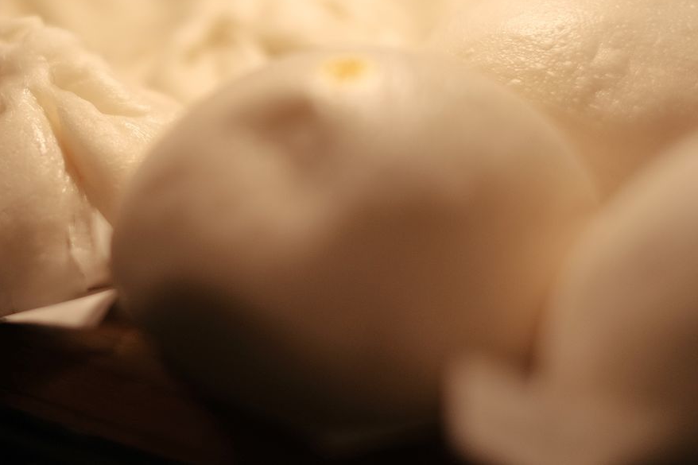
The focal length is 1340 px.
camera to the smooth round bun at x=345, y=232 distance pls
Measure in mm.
252

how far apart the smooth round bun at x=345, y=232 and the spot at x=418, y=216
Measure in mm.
14

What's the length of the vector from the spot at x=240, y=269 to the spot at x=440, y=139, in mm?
46

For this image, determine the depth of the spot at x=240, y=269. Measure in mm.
256

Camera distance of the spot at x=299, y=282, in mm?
253

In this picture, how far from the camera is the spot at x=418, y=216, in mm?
252

